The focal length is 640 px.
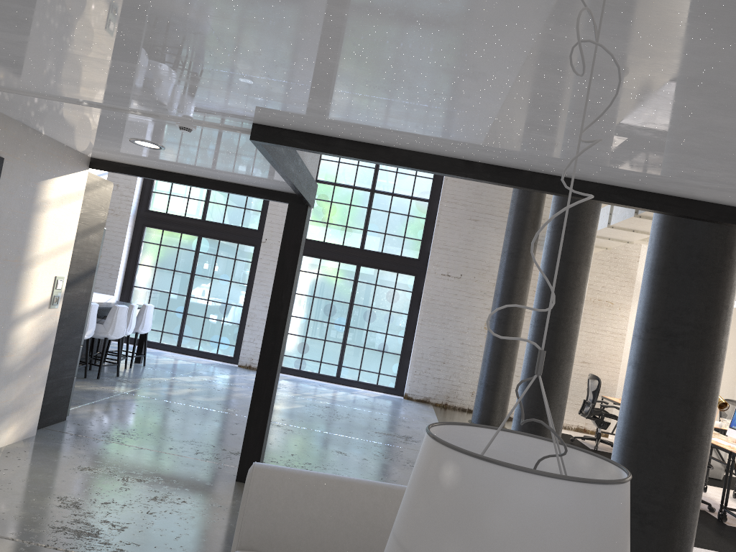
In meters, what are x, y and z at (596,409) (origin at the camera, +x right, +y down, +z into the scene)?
(3.60, 1.95, 10.06)

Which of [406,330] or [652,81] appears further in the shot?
[406,330]

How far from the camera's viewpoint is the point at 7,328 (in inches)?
177

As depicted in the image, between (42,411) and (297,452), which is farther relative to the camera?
(297,452)

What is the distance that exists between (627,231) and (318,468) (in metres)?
4.88

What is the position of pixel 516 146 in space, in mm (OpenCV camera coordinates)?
(620, -583, 2662)

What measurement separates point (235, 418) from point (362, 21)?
19.6ft

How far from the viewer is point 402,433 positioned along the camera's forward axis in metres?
8.04

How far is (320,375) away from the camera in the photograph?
38.2 feet

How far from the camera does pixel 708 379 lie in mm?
3687

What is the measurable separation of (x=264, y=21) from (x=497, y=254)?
979 centimetres

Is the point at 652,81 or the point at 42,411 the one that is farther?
the point at 42,411

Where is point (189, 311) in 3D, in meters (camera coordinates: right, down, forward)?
(-3.32, 0.48, 11.85)

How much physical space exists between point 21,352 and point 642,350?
4306 millimetres

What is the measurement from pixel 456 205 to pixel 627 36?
9.89 meters

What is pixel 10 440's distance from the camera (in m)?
4.78

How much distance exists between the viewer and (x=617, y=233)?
26.9 ft

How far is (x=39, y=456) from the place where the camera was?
4.62m

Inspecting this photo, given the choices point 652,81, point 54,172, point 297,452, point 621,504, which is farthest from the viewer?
point 297,452

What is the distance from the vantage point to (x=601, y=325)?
36.7ft

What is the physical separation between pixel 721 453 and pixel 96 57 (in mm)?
9375

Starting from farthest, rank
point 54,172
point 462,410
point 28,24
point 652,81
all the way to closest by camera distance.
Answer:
point 462,410 → point 54,172 → point 28,24 → point 652,81

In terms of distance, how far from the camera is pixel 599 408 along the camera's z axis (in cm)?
1007
